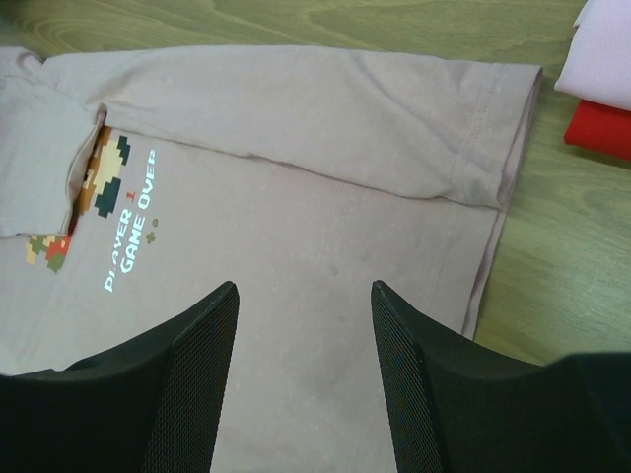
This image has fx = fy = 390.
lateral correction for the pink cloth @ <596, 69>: Right: 0.13m.
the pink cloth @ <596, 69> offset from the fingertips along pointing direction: 0.08m.
